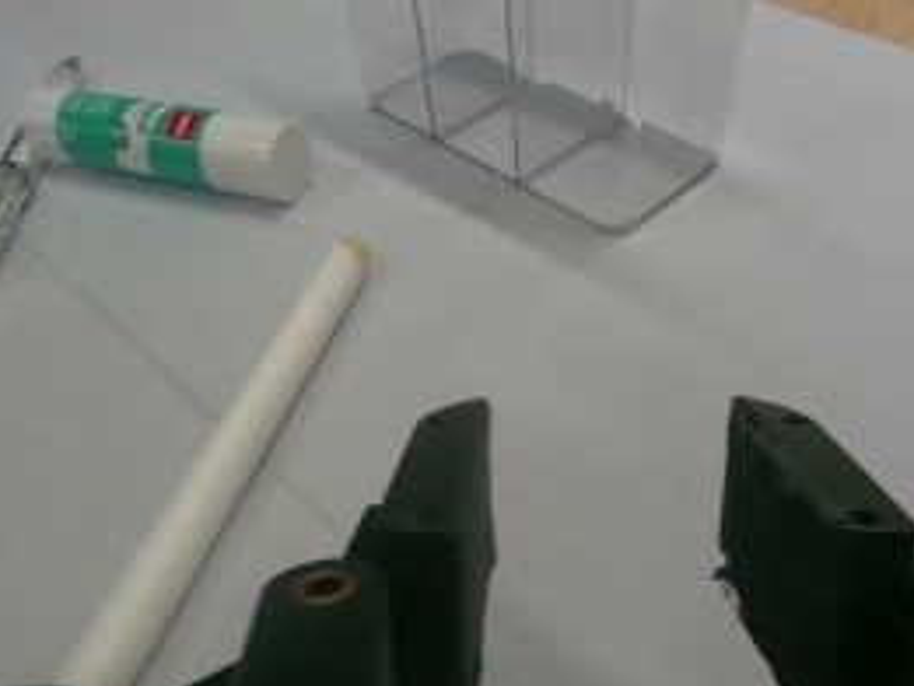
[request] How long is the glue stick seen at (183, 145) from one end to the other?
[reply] 9.6 cm
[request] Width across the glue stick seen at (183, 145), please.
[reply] 2.4 cm
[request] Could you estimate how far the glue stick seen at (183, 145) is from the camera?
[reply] 23.9 cm
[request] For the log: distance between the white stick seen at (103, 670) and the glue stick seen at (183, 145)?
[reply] 16.8 cm
